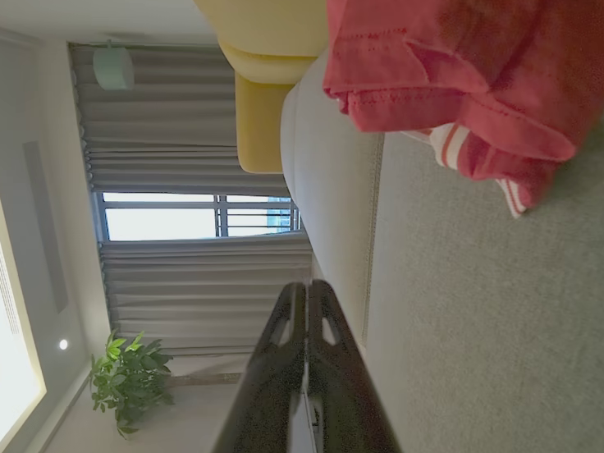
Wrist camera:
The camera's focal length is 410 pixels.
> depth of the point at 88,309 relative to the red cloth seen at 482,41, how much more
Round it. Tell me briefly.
3.7 meters more distance.
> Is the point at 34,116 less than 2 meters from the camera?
No.
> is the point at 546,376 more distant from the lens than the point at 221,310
No.
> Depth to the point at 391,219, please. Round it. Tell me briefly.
About 0.3 meters from the camera.
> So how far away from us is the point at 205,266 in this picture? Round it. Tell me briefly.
Estimated at 4.0 meters.
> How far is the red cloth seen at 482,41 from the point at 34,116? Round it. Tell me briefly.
It comes to 4.0 meters.
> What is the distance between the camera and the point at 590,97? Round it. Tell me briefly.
I'd estimate 0.1 meters.
